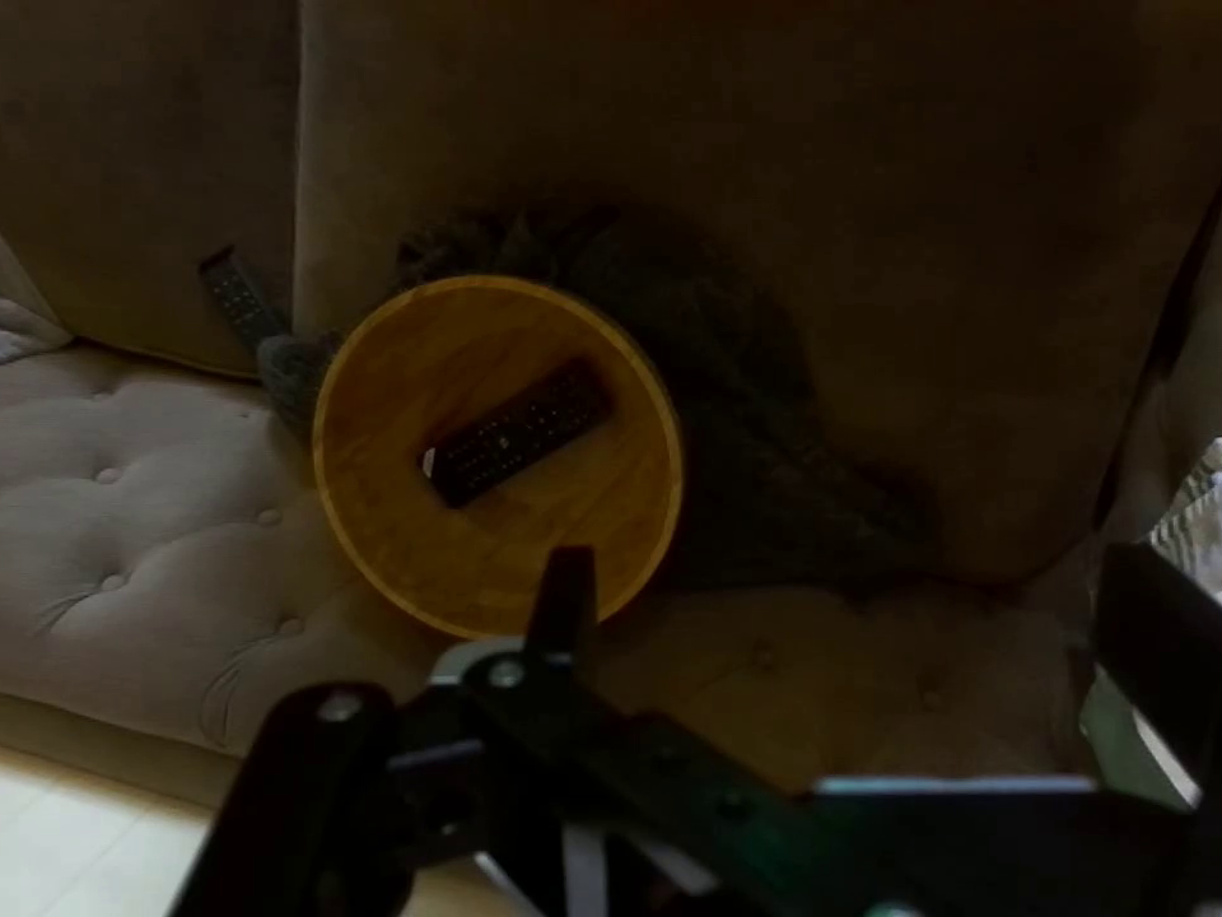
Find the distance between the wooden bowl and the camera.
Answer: 0.801 m
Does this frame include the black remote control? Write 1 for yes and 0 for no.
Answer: 1
